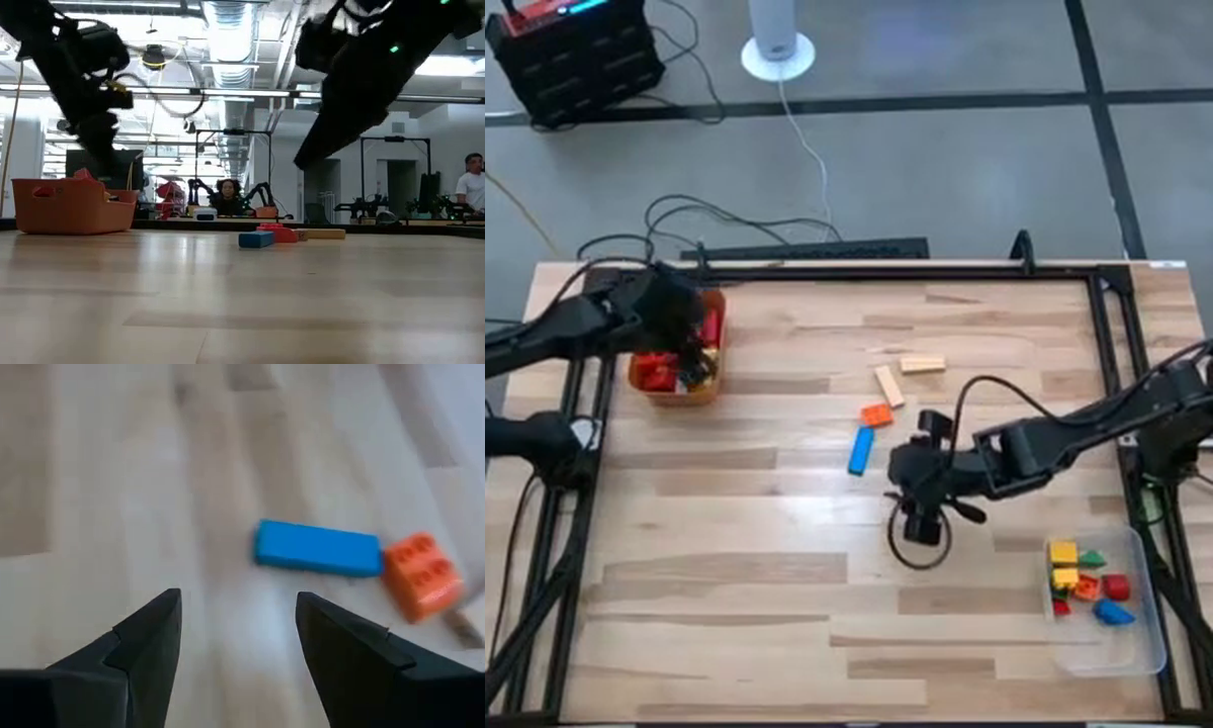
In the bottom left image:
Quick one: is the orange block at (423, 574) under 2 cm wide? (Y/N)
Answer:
N
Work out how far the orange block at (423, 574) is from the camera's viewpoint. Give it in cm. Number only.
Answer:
19.1
